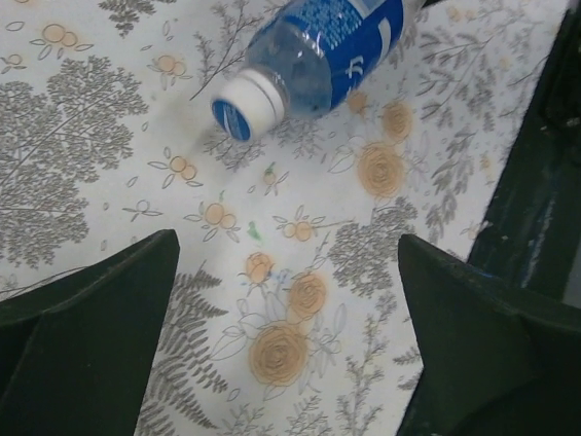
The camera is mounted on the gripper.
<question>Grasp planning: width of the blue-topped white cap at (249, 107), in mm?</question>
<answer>33 mm</answer>
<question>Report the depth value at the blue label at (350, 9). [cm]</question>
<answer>19.6 cm</answer>
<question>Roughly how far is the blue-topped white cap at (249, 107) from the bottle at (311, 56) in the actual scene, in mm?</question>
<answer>38 mm</answer>
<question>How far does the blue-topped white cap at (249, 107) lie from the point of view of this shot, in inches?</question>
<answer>7.2 in</answer>
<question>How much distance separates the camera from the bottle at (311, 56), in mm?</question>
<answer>188 mm</answer>
